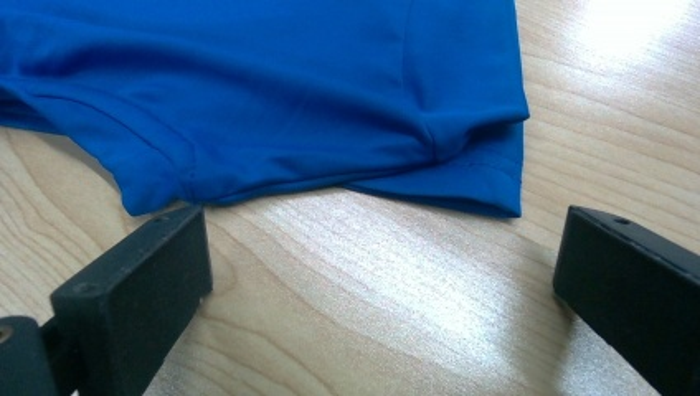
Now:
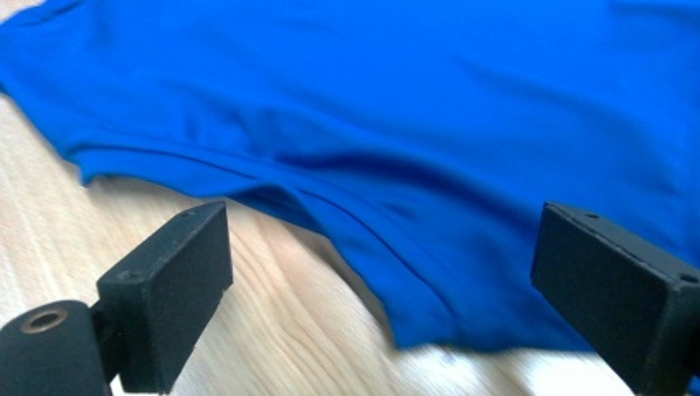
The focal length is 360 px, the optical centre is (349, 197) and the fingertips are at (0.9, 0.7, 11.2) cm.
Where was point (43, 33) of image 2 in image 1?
out of view
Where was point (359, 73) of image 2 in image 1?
out of view
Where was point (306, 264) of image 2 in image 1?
[57, 166]
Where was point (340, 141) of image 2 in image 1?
[82, 38]
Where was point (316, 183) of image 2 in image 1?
[61, 86]
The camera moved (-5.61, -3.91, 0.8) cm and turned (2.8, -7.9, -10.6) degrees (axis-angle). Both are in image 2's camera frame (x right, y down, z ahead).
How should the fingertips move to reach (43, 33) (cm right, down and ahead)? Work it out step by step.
Same point in image 1: out of view, so can't triangulate
Depth by eye ≈ 17.3 cm
Right of the camera ≈ -14.8 cm
Down from the camera ≈ -8.0 cm
From the fingertips = (right, down, depth) - fingertips = (-14.8, -8.0, 17.3) - (0.9, 0.7, 11.2) = (-15.7, -8.7, 6.1) cm
If I closed now, would that point be between the fingertips? no
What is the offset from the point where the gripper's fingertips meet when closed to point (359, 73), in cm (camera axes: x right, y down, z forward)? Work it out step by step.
Same point in image 1: out of view, so can't triangulate
Depth by eye ≈ 16.1 cm
Right of the camera = (x - centre x) · depth / focal length = (359 - 349) · 16.1 / 360 = 0.4 cm
Down from the camera = (y - centre y) · depth / focal length = (73 - 197) · 16.1 / 360 = -5.5 cm
From the fingertips = (right, down, depth) - fingertips = (0.4, -5.5, 16.1) - (0.9, 0.7, 11.2) = (-0.5, -6.2, 4.9) cm
If I closed now, would that point be between the fingertips? no
